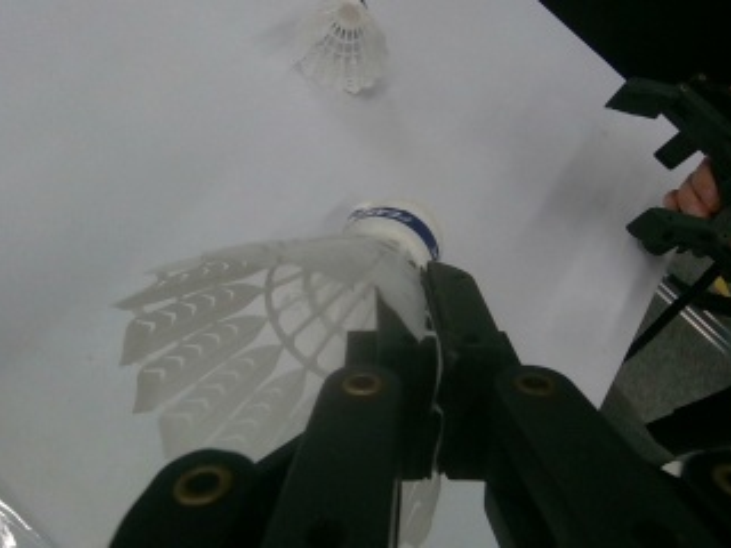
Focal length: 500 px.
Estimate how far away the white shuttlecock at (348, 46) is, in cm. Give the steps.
Actual size ≈ 6.2 cm
Opposite edges: (301, 43), (385, 49)
Size in pixels = √((385 - 301)² + (49 - 43)²) = 84 px
Depth = focal length × actual size / size in pixels = 500 × 6.2 / 84 = 36.9 cm
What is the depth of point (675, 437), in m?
0.582
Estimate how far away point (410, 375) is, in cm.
8.4
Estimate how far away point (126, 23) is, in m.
0.315
